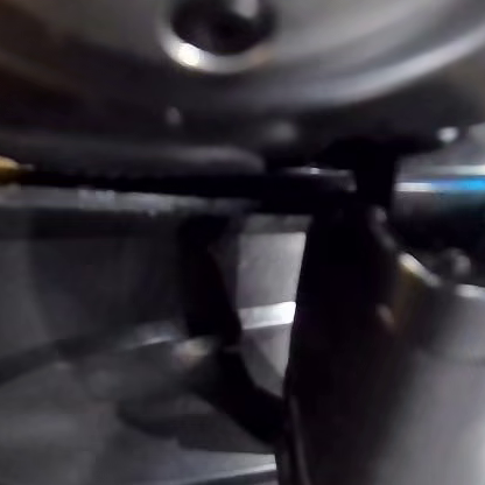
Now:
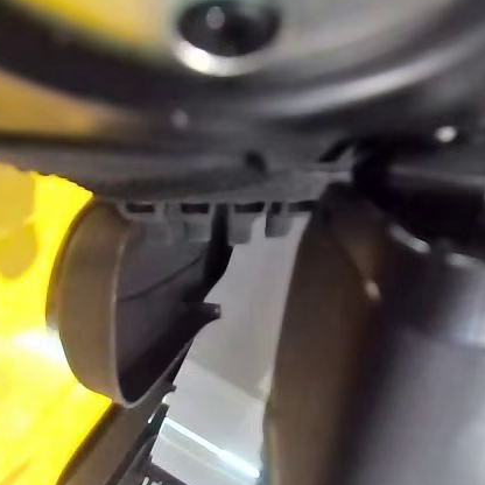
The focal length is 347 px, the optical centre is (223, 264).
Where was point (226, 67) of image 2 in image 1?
moved
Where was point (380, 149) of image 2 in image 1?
on the gripper
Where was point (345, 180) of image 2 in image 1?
on the gripper
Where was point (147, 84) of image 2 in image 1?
moved
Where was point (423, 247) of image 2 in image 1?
on the gripper
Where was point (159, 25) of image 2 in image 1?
moved
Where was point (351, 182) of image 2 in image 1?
on the gripper
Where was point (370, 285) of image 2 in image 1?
on the gripper
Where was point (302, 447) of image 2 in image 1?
on the gripper
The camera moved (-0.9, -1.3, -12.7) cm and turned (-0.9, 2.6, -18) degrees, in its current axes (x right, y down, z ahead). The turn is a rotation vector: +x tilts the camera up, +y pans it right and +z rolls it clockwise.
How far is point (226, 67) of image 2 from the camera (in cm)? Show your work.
Match in image 1: it moved, so can't triangulate
Estimated depth ~ 4.6 cm
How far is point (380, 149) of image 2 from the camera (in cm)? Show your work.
Match in image 1: it moves with the camera, so can't triangulate
Estimated depth ~ 5.5 cm
